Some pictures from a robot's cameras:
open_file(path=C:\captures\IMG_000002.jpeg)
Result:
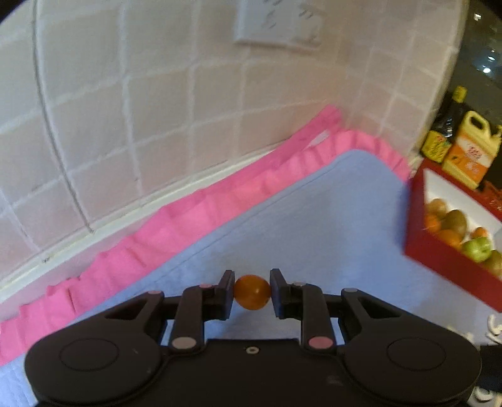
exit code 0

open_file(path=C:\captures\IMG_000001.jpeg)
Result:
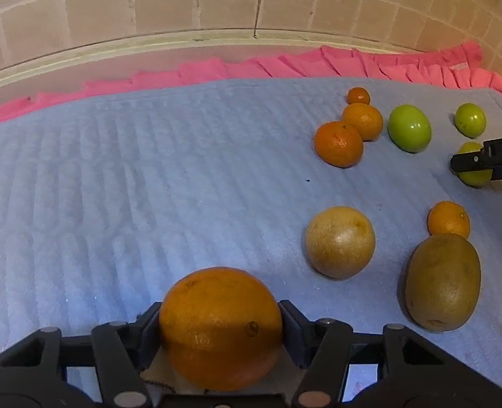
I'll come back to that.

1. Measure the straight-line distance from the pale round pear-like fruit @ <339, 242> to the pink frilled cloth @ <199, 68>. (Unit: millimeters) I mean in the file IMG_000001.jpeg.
About 241 millimeters
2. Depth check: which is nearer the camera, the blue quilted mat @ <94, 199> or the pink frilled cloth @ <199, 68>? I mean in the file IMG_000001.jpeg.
The blue quilted mat
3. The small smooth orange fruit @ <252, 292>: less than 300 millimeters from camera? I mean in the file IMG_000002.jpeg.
Yes
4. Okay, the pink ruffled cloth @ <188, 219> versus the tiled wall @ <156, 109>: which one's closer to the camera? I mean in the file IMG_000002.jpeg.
The tiled wall
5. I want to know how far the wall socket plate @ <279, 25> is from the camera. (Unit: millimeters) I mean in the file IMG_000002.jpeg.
About 223 millimeters
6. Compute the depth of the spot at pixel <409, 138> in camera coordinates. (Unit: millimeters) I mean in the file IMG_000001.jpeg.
About 280 millimeters
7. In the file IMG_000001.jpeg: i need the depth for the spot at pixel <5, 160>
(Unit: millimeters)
About 194 millimeters
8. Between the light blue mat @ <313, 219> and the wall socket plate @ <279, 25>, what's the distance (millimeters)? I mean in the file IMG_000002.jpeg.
About 275 millimeters
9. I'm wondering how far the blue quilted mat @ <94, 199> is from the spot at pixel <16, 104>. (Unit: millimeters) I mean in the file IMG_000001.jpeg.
About 165 millimeters
